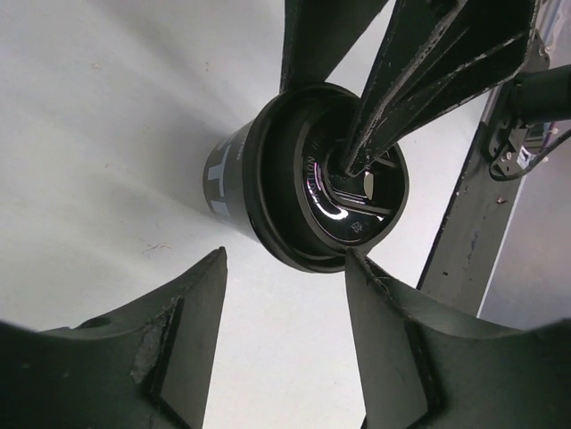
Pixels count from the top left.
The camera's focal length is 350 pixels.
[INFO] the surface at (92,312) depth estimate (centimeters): 19.7
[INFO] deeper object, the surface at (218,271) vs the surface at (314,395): surface at (314,395)
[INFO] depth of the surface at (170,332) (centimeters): 7.9
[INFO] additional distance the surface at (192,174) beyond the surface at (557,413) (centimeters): 18.7
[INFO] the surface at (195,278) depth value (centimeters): 10.7
